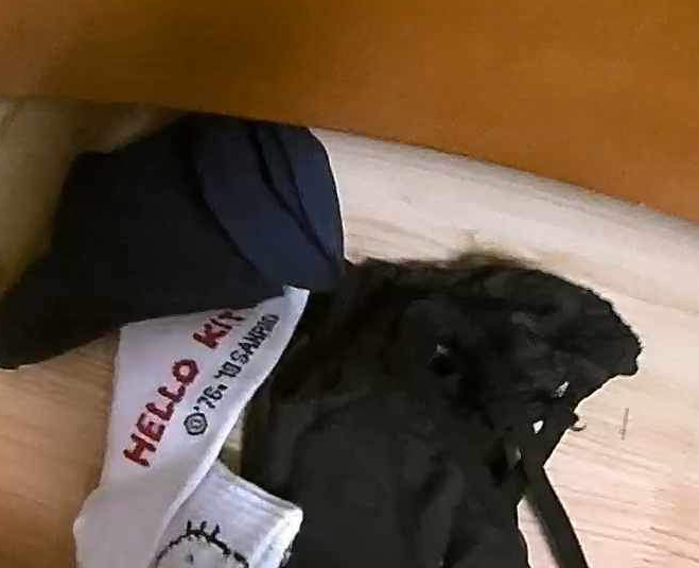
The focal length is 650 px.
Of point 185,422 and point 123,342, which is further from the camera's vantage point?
point 123,342

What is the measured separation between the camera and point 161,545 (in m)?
0.18

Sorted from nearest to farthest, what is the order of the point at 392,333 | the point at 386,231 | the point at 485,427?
the point at 485,427, the point at 392,333, the point at 386,231

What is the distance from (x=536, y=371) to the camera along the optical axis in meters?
0.21

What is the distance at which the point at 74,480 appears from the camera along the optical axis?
21.3 centimetres

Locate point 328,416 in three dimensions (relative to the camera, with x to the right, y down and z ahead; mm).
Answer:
(-7, 42, 202)

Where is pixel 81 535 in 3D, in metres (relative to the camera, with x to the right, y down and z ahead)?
(-0.088, 0.081, 0.190)

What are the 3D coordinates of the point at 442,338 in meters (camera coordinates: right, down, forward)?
(0.032, 0.018, 0.221)

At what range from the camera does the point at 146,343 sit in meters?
0.23

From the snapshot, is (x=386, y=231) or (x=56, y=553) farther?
(x=386, y=231)

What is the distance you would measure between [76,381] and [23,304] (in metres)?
0.04

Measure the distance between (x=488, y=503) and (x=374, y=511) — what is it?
0.116ft

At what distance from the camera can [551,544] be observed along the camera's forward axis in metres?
0.20

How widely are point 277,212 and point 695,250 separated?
172mm

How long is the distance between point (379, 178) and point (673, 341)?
134 millimetres

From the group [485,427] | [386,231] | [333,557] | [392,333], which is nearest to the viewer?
[333,557]

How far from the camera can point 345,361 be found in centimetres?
21.5

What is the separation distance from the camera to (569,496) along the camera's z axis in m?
0.20

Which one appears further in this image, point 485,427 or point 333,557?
point 485,427

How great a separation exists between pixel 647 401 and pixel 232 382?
0.15 m

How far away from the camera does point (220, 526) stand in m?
0.18

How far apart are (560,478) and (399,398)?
63mm

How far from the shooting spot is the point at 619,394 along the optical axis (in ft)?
0.72
